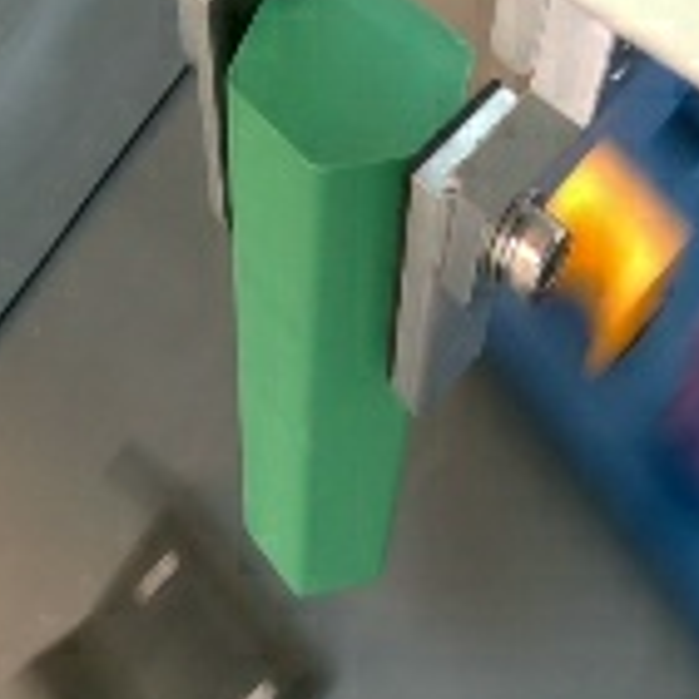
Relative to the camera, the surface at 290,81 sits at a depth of 0.122 meters.
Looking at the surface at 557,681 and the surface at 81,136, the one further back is the surface at 81,136.
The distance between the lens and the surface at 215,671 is 0.397 meters.
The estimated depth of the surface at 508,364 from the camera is 0.393 meters.
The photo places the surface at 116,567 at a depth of 0.428 meters.
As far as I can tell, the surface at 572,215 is 0.334 meters from the camera.
